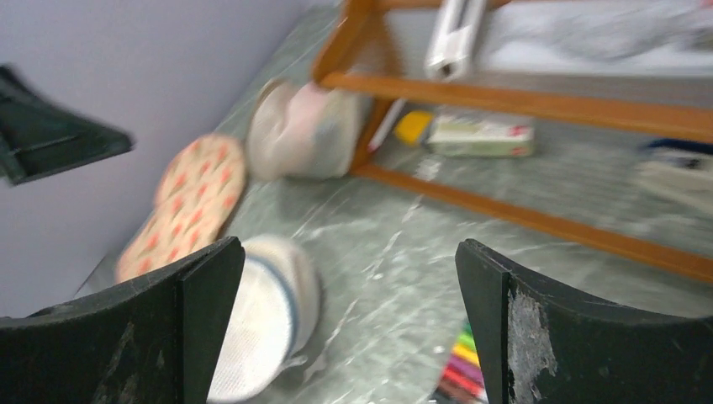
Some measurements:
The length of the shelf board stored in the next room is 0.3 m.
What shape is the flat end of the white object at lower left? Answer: round
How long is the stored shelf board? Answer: 0.3 m
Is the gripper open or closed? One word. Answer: open
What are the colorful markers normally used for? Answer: drawing or coloring
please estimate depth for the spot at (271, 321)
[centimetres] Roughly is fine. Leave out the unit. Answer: 40
